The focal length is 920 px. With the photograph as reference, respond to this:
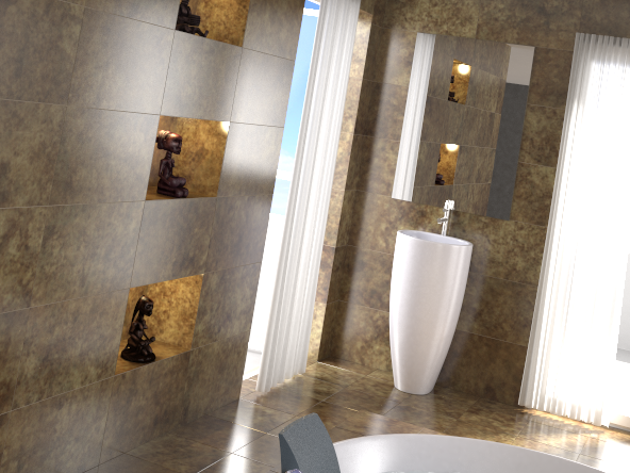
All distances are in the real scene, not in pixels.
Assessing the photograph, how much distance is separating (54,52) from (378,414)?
8.20ft

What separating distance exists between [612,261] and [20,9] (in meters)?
3.72

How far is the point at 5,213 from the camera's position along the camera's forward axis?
10.3ft

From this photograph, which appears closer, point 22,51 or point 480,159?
point 22,51

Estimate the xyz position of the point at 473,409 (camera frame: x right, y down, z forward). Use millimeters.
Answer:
(909, 966, 5527)

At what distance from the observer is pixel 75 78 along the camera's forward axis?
10.8ft

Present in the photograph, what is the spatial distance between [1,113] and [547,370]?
12.0 feet

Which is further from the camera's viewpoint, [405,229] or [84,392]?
[405,229]

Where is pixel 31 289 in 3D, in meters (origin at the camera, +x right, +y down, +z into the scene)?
(-0.99, 0.17, 3.37)

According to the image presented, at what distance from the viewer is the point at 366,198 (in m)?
6.01

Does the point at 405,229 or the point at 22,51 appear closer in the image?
the point at 22,51

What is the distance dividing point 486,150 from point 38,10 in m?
3.30

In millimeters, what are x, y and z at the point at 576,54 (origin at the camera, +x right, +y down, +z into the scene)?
(1570, -1072, 5368)

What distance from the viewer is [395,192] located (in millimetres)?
5924

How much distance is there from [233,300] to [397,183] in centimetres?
159

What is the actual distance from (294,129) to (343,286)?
106cm

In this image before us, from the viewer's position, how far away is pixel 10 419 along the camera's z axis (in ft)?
11.3

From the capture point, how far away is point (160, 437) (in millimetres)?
4410

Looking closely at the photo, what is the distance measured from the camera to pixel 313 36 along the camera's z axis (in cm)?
582

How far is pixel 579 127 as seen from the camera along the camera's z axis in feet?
17.7

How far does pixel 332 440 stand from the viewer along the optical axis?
170 inches

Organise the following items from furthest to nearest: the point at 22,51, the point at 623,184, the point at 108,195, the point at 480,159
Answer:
the point at 480,159 > the point at 623,184 > the point at 108,195 > the point at 22,51

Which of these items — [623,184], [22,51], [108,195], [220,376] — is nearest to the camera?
[22,51]
